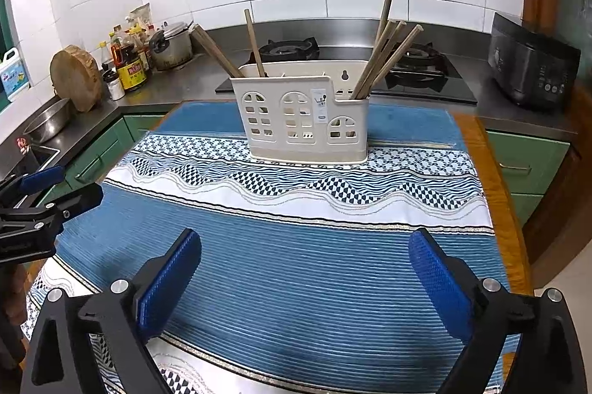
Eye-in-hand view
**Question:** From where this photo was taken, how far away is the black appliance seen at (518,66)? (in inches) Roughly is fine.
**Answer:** about 20 inches

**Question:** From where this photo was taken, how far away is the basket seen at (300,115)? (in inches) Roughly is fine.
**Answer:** about 14 inches

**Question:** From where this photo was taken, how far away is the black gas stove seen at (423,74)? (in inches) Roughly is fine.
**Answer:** about 28 inches

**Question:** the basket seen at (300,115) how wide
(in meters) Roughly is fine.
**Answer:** about 0.18 meters

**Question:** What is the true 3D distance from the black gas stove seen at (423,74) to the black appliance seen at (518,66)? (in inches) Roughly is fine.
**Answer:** about 12 inches

